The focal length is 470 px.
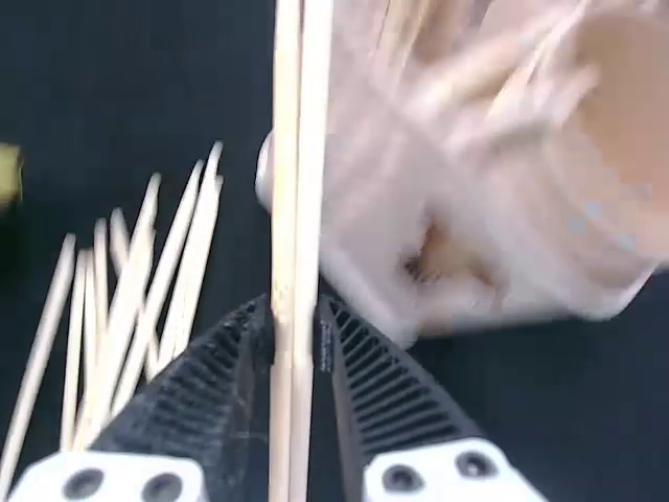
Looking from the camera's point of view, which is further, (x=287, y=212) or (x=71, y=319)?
(x=71, y=319)

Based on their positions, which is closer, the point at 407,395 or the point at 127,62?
the point at 407,395

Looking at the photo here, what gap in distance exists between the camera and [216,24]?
31.0cm

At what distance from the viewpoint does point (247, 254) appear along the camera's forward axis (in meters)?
0.28

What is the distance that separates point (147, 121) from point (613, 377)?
34.8 cm

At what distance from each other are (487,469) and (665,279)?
0.36m

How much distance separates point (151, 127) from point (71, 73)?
53 mm

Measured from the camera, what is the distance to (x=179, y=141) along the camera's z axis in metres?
0.28

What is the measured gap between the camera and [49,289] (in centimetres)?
25.1

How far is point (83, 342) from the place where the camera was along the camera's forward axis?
9.79 inches

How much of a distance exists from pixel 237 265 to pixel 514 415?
0.653 ft

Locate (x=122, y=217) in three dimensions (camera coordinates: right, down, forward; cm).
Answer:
(-11.5, -1.5, 26.7)

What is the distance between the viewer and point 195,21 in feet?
1.00

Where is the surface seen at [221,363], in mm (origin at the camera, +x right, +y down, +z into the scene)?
(-23, 26, 103)

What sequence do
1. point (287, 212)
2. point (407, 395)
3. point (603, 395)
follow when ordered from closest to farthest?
point (407, 395) < point (287, 212) < point (603, 395)

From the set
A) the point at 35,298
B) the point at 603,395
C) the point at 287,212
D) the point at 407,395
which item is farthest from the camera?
the point at 603,395

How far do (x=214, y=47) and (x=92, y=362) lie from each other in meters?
0.20

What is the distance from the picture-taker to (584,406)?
318mm

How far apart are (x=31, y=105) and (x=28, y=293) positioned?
4.17 inches

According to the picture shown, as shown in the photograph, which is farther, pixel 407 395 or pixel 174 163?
pixel 174 163

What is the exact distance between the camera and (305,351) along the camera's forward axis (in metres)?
0.14

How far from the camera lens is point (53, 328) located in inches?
9.75

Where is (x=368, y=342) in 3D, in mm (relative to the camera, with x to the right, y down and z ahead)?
(10, 24, 114)
